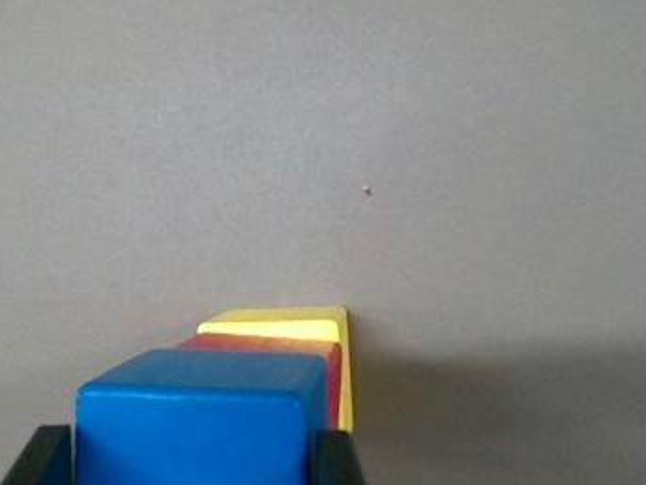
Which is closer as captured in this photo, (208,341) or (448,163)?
(208,341)

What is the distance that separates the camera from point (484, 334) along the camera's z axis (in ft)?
0.957

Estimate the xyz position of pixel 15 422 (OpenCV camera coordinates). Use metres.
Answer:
(-0.133, 0.078, 0.305)

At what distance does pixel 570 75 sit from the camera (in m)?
0.288

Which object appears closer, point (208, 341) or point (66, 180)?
point (208, 341)

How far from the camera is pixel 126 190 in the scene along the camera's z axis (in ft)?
0.987

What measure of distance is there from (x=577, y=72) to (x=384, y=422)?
156 mm

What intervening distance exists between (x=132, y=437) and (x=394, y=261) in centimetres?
16.6

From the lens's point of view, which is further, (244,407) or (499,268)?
(499,268)

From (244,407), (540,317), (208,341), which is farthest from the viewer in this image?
(540,317)

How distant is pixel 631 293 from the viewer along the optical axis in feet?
0.944

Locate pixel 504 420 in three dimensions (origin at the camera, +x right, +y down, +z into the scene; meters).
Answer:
(0.069, 0.068, 0.292)

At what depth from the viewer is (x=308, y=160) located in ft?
0.968

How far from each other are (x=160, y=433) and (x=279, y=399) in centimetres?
2.5

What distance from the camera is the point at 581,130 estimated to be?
288 mm

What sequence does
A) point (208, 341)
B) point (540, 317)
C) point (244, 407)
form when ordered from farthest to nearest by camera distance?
point (540, 317) → point (208, 341) → point (244, 407)

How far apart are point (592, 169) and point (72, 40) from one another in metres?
0.220

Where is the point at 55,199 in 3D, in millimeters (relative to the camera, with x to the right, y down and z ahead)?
(-116, -19, 303)

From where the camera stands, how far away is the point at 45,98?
30.3 centimetres

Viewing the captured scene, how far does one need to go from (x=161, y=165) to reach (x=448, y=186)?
0.385 feet

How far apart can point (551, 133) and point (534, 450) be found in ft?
0.400

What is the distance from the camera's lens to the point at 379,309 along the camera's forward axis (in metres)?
0.294

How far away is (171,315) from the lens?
300 mm
